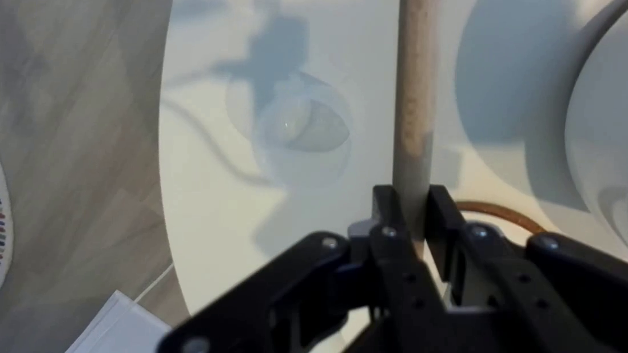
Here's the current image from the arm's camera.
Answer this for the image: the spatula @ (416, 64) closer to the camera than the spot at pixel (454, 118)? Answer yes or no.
Yes
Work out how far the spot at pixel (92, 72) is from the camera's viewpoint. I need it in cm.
117.4
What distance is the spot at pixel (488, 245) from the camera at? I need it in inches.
4.7
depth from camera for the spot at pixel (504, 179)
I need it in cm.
32.8
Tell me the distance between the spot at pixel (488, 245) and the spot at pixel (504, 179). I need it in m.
0.233
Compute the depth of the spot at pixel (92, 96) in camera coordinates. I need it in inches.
47.3
